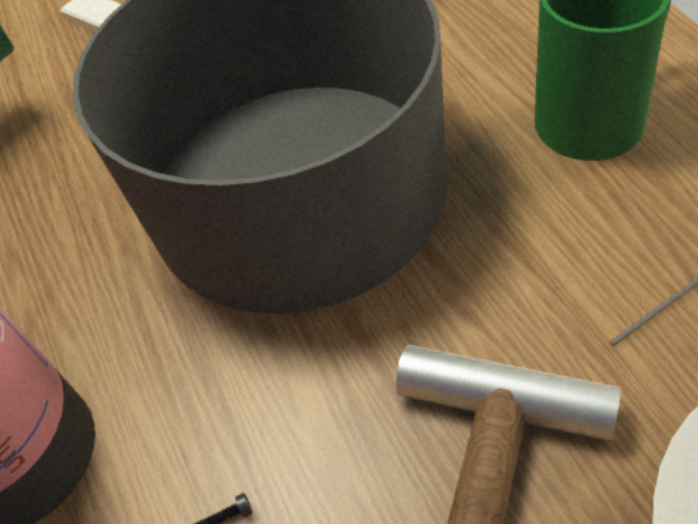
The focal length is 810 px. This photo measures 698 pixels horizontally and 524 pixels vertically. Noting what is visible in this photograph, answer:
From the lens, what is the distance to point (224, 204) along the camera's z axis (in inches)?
15.57

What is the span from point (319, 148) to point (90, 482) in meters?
0.251

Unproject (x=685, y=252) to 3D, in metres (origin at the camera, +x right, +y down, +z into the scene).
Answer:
(0.195, -0.005, 0.457)

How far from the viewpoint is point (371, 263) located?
0.458 m

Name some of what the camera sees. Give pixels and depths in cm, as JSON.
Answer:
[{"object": "hammer", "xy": [489, 468], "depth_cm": 37.3}, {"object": "bolt", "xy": [220, 516], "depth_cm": 39.9}, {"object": "mug", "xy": [598, 64], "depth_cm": 44.9}]

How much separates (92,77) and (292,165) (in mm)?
137

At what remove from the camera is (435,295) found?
46.6 cm

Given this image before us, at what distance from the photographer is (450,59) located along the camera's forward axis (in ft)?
1.931

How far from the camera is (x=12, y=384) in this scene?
0.370 metres

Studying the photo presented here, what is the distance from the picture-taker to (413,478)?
40.3 cm

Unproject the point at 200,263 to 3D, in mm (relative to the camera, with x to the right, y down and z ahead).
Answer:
(-81, 1, 450)

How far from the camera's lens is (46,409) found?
397 mm

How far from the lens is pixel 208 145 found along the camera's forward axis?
22.22 inches
